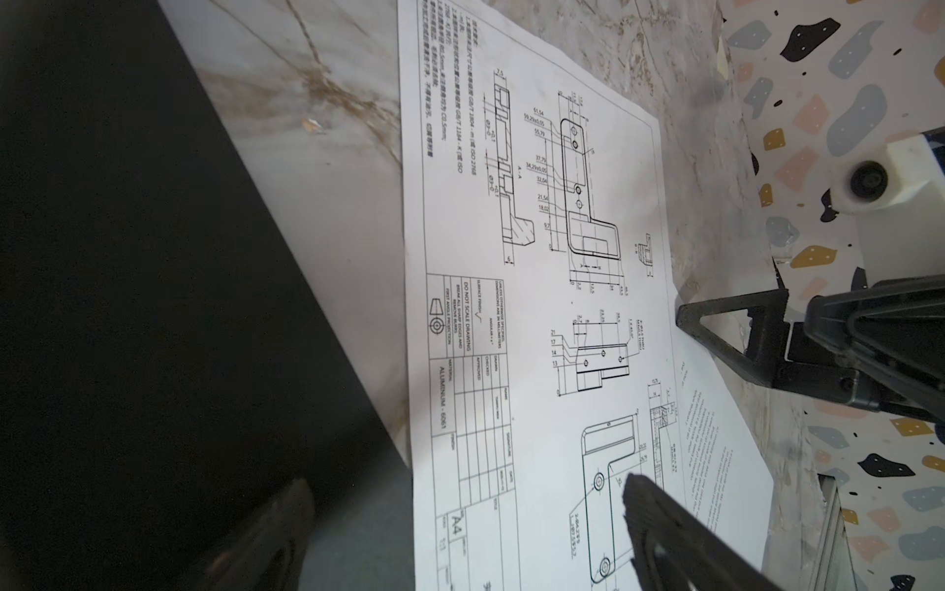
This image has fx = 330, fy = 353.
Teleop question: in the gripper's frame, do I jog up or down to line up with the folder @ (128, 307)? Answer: It's up in the gripper's frame.
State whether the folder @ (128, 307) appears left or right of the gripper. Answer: From what I can see, left.
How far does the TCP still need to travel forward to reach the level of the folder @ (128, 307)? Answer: Roughly 0.4 in.
